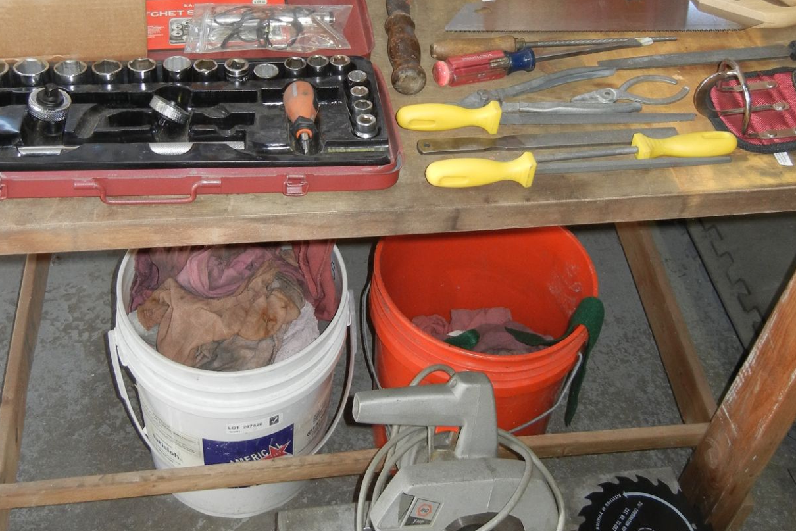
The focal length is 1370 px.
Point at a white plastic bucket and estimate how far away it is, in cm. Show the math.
Pixel: (233, 404)
Opposite edges: (122, 400), (344, 404)
Apparent size = √((344 - 122)² + (404 - 400)²) = 222 px
True size ≈ 27.9 cm
Depth = focal length · true size / apparent size = 1370 · 27.9 / 222 = 172.2 cm
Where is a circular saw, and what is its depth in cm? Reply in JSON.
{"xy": [454, 501], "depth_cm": 149.0}
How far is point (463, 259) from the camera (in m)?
1.997
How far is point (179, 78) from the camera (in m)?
1.413
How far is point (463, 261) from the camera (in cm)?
200.0
